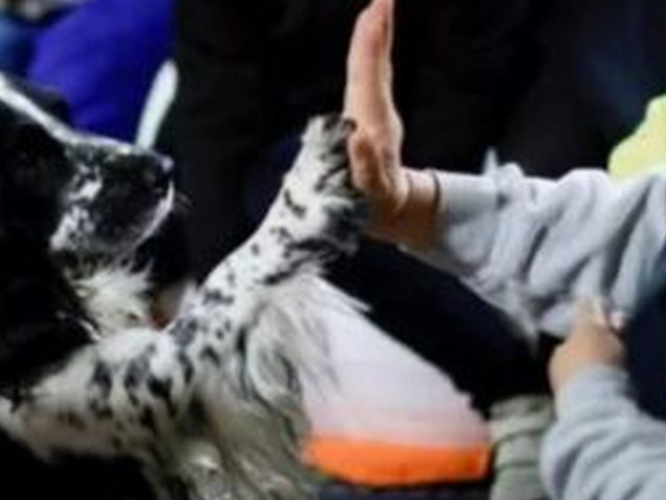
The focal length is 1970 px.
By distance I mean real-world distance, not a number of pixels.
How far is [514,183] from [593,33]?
1127 mm

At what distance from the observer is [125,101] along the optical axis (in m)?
3.49

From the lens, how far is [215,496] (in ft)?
7.31

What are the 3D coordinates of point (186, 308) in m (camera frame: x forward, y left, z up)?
(2.09, 0.15, -0.06)

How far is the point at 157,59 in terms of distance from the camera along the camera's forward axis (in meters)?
3.55

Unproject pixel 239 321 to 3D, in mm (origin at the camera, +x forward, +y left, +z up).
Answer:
(2002, 95, -72)

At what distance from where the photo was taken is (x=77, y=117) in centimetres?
338

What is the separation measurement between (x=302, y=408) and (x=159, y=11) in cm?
163

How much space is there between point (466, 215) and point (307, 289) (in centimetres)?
27

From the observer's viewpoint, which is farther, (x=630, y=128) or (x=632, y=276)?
(x=630, y=128)

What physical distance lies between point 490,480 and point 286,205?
1.02 metres

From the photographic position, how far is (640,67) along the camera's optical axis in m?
2.81

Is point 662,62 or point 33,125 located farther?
point 662,62

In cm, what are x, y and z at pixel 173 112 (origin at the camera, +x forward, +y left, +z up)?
(304, 25, 21)

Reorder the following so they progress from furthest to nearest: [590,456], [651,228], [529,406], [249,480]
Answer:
[529,406]
[249,480]
[651,228]
[590,456]

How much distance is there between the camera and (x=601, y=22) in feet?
9.41

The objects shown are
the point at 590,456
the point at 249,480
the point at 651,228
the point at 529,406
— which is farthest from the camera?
the point at 529,406

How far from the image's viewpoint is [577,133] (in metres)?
2.78

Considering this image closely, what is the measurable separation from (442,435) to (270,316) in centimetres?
95

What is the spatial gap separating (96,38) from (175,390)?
1640 mm

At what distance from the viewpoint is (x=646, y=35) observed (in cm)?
282

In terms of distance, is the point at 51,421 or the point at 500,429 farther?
the point at 500,429

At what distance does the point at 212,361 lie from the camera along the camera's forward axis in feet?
6.56
